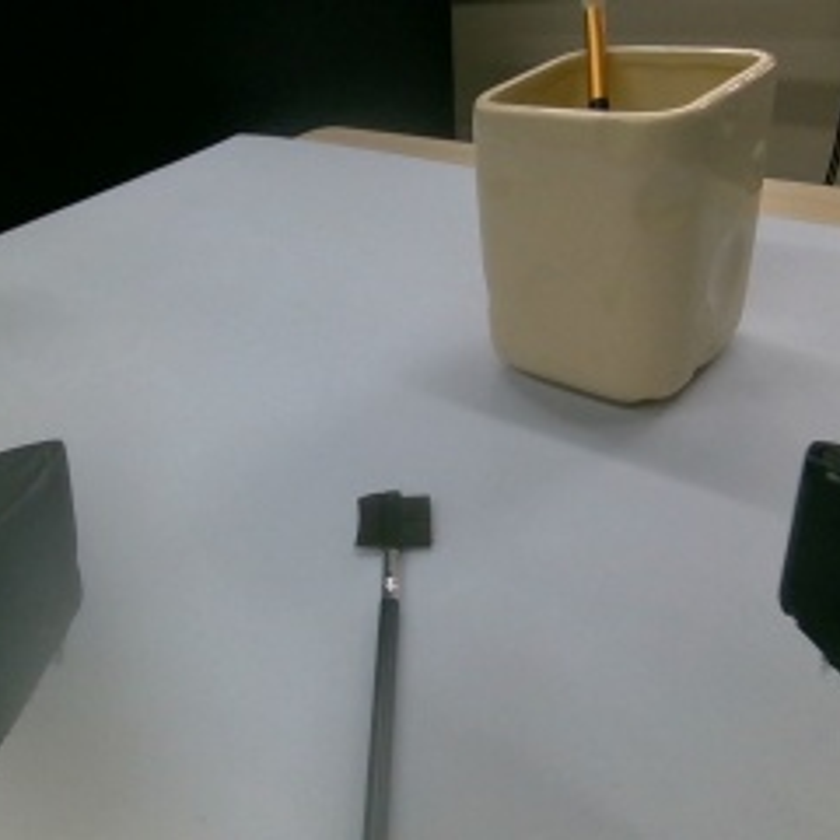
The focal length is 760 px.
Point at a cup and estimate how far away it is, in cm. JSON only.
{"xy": [621, 187], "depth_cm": 23.7}
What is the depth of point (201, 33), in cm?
100.4
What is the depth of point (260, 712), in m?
0.21
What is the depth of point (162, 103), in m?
1.00
